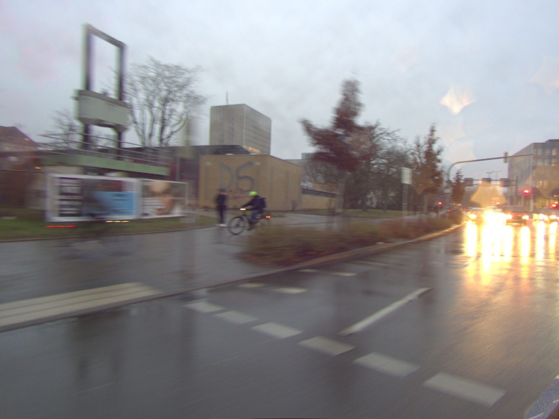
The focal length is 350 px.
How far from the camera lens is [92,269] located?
7034 millimetres

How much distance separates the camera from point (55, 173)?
505 inches

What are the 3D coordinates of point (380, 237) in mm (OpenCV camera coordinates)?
(4046, 1072, 13695)

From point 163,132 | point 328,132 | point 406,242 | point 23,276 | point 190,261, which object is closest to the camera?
point 23,276

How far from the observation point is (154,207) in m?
16.4

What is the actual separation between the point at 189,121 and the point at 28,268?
13.5 feet

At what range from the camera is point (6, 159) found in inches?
856

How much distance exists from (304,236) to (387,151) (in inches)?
909

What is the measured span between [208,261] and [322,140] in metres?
5.09

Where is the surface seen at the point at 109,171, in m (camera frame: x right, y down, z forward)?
(-7.42, -1.59, 15.39)

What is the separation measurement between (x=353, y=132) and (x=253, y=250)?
18.2 feet

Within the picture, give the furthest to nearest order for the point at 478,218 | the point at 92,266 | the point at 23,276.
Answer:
1. the point at 478,218
2. the point at 92,266
3. the point at 23,276

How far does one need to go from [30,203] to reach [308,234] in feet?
41.5

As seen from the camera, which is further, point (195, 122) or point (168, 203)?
point (168, 203)

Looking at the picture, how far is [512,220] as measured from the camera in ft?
110

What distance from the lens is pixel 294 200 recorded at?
1734 inches

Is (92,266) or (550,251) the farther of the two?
(550,251)

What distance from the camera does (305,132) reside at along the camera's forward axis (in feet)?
37.6

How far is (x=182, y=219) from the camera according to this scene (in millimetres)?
17279

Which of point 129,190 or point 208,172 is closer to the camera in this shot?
point 129,190

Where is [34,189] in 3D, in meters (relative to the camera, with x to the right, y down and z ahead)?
(-10.28, -0.80, 14.83)

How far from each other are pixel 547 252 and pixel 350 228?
677 centimetres

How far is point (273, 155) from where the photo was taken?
122ft
